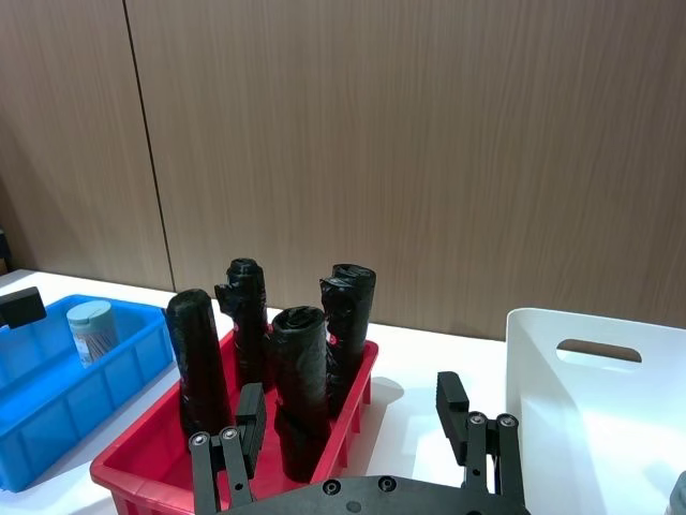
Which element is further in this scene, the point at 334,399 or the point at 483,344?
the point at 483,344

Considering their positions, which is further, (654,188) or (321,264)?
(321,264)

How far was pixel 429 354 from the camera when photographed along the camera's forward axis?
58.3cm

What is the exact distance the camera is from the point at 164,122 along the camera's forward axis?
648mm

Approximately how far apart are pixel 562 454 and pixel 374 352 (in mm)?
210

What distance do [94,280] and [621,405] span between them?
0.863 meters

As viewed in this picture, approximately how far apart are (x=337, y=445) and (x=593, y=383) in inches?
11.78

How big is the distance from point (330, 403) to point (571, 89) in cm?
44.3

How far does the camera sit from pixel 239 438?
13.6 centimetres

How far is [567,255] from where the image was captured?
54.0 cm

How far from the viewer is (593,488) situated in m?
0.379

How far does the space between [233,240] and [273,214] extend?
92mm

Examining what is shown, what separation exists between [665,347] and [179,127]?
67.9 centimetres

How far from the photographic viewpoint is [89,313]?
0.511m

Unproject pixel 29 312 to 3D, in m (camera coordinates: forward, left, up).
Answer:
(0.230, 0.171, -0.030)

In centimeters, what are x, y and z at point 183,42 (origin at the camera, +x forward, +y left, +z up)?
(59.4, 22.2, 30.6)

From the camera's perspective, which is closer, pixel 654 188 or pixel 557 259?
pixel 654 188

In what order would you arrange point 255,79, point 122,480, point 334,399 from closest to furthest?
1. point 122,480
2. point 334,399
3. point 255,79

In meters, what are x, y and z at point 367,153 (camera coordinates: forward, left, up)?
(0.571, -0.036, 0.141)

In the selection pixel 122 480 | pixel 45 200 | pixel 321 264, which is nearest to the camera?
pixel 122 480

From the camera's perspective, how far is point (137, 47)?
614 mm

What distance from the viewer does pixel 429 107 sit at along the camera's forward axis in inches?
20.73

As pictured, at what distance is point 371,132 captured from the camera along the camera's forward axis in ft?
1.835
